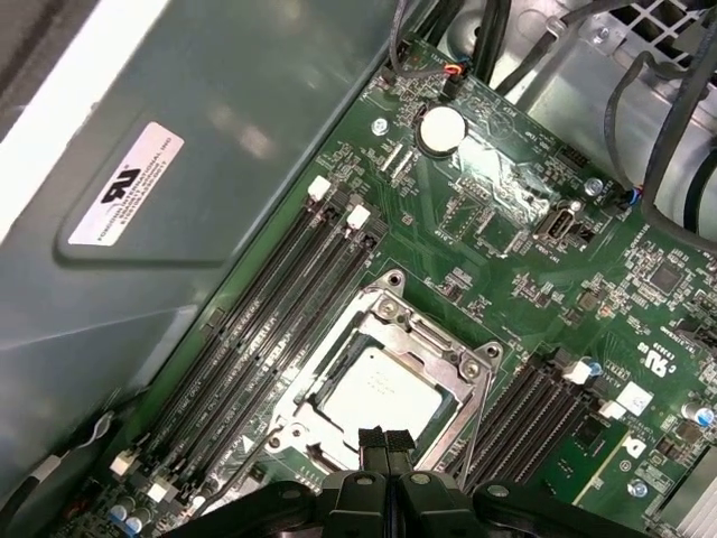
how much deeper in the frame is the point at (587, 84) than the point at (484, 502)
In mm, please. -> about 113 mm
